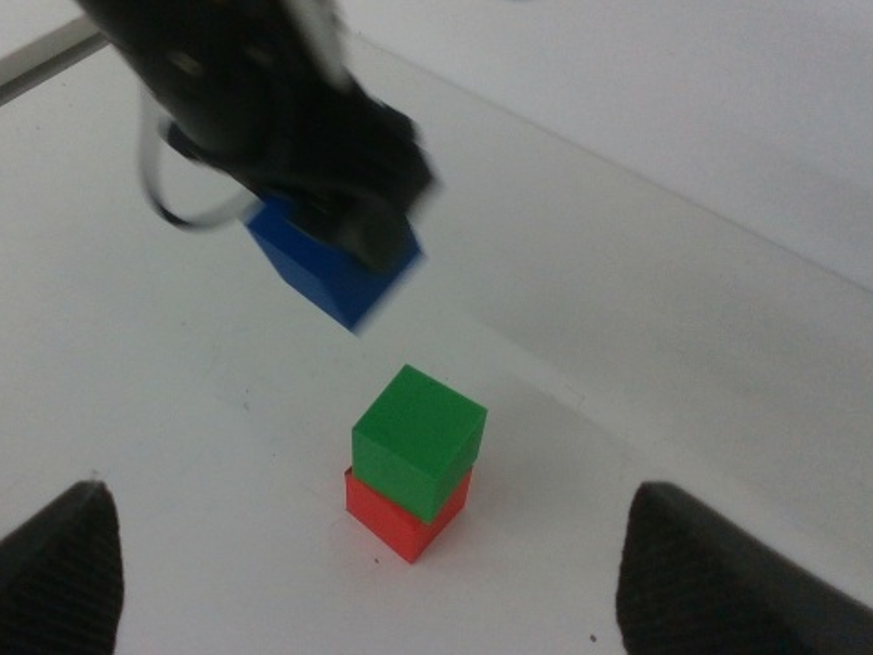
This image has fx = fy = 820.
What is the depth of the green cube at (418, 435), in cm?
42.6
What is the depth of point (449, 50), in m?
0.71
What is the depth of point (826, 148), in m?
0.53
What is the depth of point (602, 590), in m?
0.46
